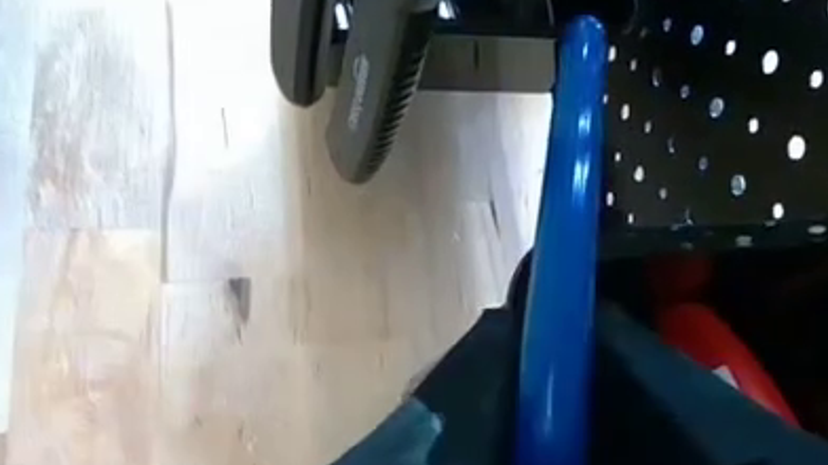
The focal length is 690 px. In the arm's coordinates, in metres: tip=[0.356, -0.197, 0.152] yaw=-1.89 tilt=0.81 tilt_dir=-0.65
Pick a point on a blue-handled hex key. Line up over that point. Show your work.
Blue-handled hex key: pixel (565, 218)
Where the gripper would land: (376, 431)
Offset right in the picture: about -0.006 m, after correcting for the viewing angle (in raw pixels, the point is right of the landing spot)
Offset up in the picture: about 0.013 m
Picture right, in the arm's axes = (cos(yaw), sin(yaw)) = (cos(-1.89), sin(-1.89)) = (-0.314, -0.949)
Picture up, in the arm's axes = (-sin(yaw), cos(yaw)) = (0.949, -0.314)
Move = offset right * picture right + offset up * picture up = -0.006 * (-0.314, -0.949) + 0.013 * (0.949, -0.314) = (0.014, 0.002) m
Goal = tip + move = (0.356, -0.197) + (0.014, 0.002) = (0.370, -0.195) m
Length of the move = sqrt(0.014^2 + 0.002^2) = 0.014 m
Lined up to begin with (within 0.02 m)? 0.014 < 0.02, so yes
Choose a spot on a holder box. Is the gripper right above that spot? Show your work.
Holder box: pixel (795, 345)
Where the gripper would land: (376, 431)
Offset right in the picture: about 0.065 m
Offset up in the picture: about 0.008 m
Picture right, in the arm's axes = (cos(yaw), sin(yaw)) = (cos(-1.89), sin(-1.89)) = (-0.314, -0.949)
Picture up, in the arm's axes = (-sin(yaw), cos(yaw)) = (0.949, -0.314)
Move = offset right * picture right + offset up * picture up = 0.065 * (-0.314, -0.949) + 0.008 * (0.949, -0.314) = (-0.013, -0.064) m
Goal = tip + move = (0.356, -0.197) + (-0.013, -0.064) = (0.343, -0.261) m
Length of the move = sqrt((-0.013)^2 + (-0.064)^2) = 0.065 m
Lined up (within 0.02 m)? 0.065 >= 0.02, so no
